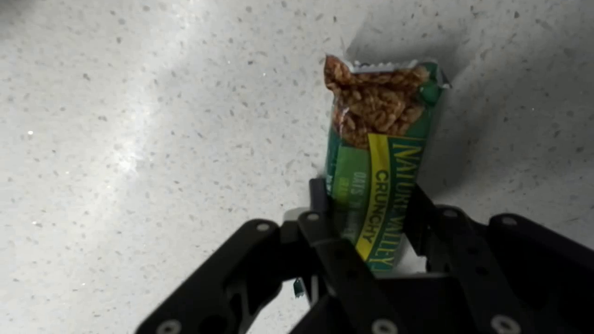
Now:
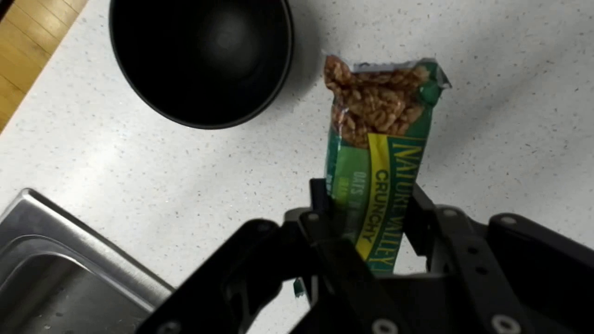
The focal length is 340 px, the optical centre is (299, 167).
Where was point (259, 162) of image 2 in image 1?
[42, 94]
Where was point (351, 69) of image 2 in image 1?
moved
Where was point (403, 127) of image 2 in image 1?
moved
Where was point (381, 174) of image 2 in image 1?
moved
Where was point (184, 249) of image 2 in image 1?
[3, 275]
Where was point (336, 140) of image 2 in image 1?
moved
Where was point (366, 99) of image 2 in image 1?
moved
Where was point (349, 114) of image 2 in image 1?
moved
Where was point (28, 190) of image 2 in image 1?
out of view
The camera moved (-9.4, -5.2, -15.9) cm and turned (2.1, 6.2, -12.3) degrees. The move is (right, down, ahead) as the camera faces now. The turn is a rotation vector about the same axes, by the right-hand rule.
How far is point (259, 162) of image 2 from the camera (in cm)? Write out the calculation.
In image 1: (42, 94)
Lens distortion: small
Without the rotation = (42, 94) rotated by (-2.1, -6.2, 12.3) degrees = (5, 40)
Disparity in x = 5 − 259 = -254 px
Pixels from centre = 5 − 299 = -294 px
Depth = (focal length × move right − pixels from centre × move ahead) ÷ disparity = (340 × (-9.4) − (-294) × (-15.9)) ÷ (-254) = (-3196 − 4674.6) ÷ (-254) = -7870.6 ÷ (-254) = 31.0 cm
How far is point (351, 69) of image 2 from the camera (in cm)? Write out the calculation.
In image 1: it moved, so can't triangulate
Depth ≈ 13.1 cm
